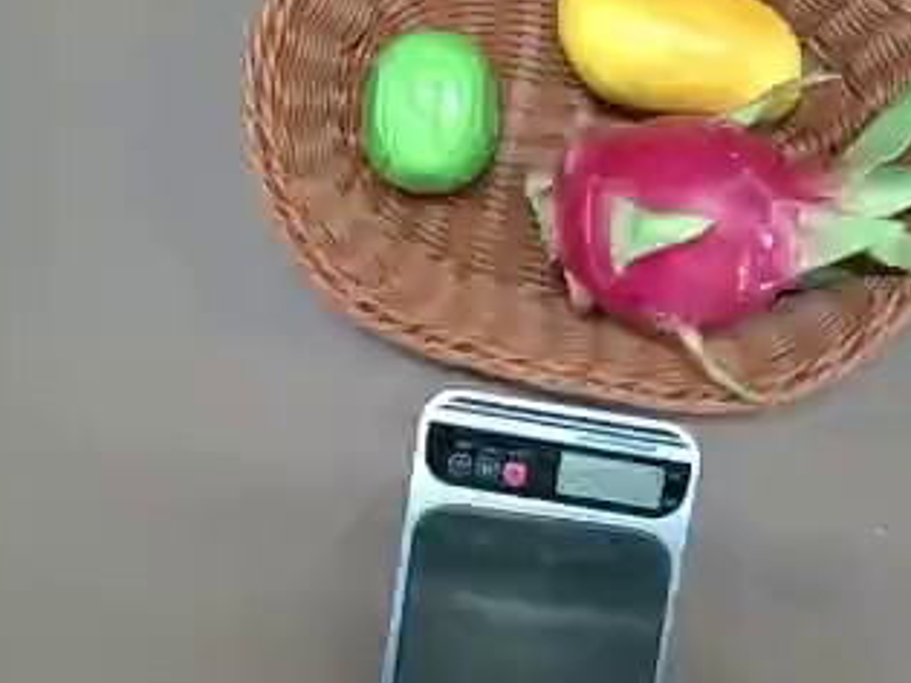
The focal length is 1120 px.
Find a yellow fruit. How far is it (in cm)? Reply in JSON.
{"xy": [660, 44], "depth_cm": 51.7}
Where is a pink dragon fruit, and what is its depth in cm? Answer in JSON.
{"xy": [681, 224], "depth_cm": 46.3}
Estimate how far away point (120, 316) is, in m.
0.607
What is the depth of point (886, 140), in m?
0.504
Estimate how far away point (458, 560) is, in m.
0.588
